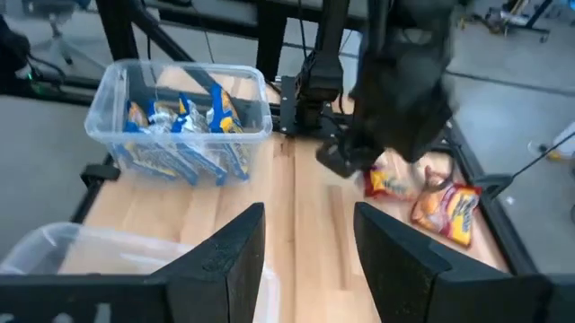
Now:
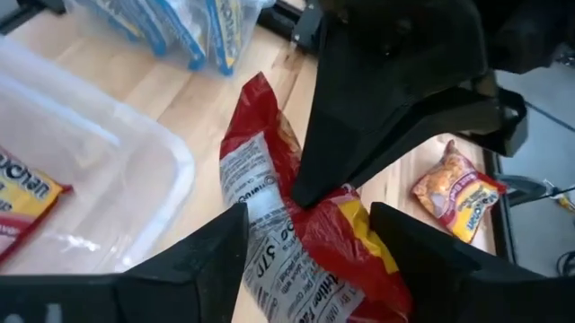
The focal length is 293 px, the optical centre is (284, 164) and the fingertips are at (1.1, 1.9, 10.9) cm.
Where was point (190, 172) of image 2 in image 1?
[276, 290]
